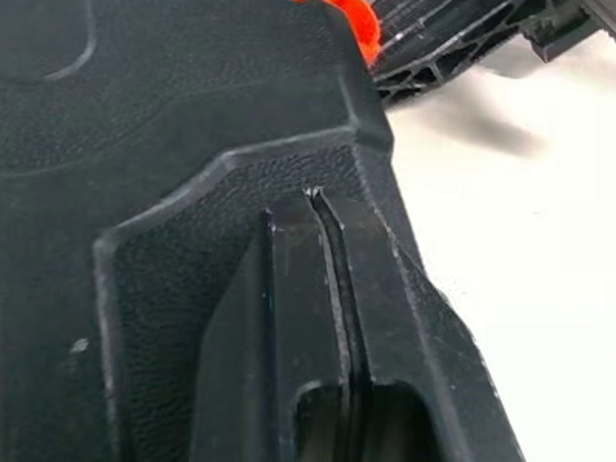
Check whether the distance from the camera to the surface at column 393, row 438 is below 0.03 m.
no

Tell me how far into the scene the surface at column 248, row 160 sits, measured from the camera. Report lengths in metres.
0.104 m

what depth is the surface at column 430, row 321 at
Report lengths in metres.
0.068 m

